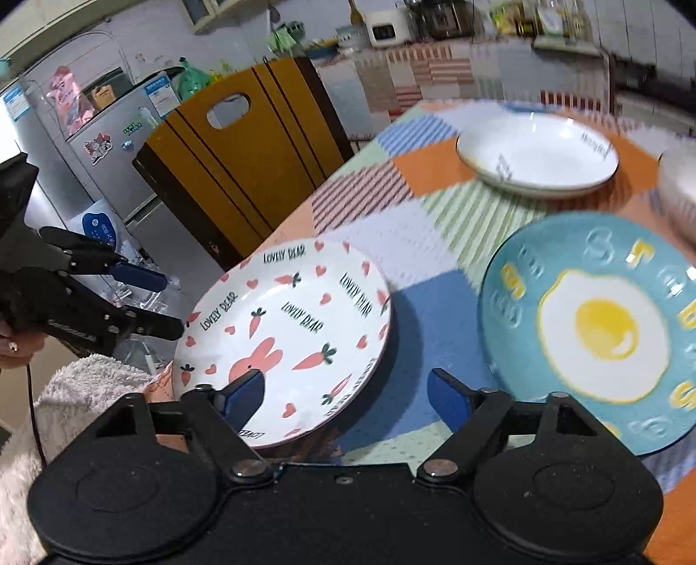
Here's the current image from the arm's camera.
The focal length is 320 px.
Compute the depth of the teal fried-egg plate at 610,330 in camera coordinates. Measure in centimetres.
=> 17.8 centimetres
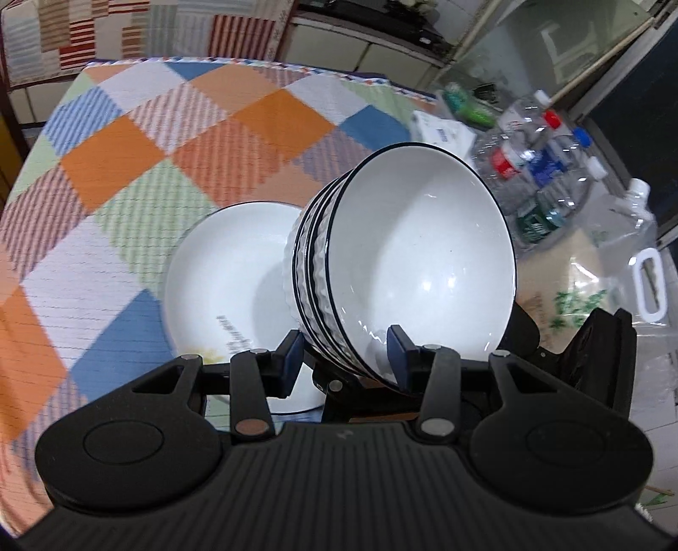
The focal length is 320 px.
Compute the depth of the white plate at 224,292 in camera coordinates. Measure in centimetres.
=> 28.2 centimetres
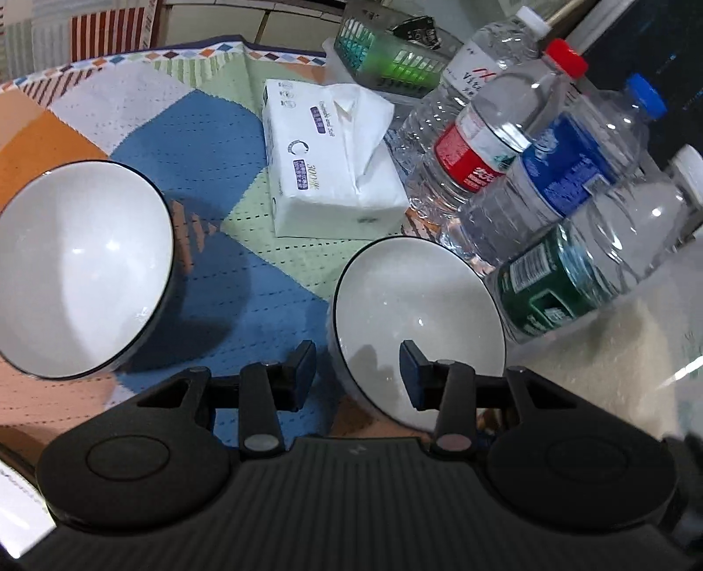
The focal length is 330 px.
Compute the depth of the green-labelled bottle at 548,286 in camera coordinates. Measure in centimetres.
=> 17.7 centimetres
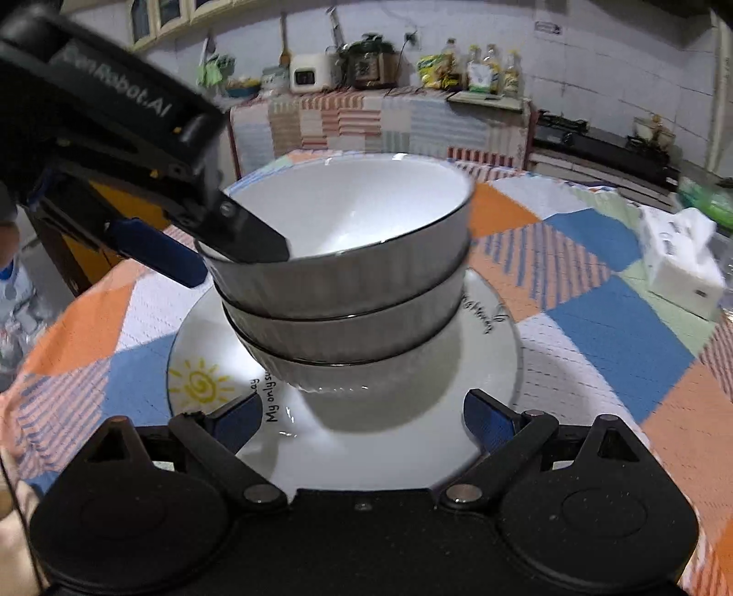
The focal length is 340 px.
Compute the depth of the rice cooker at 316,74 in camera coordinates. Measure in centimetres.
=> 126.0 centimetres
